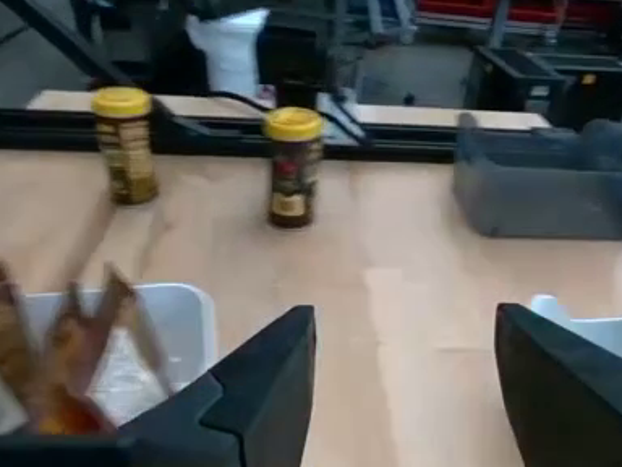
**Say someone nudges the yellow-lidded jar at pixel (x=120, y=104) straight away from the middle of the picture. Would it slide right or left?**
Left.

**If the yellow-lidded jar swapped spots with whatever lies at the centre of the frame, would the yellow-lidded jar head left or right?**
Right.

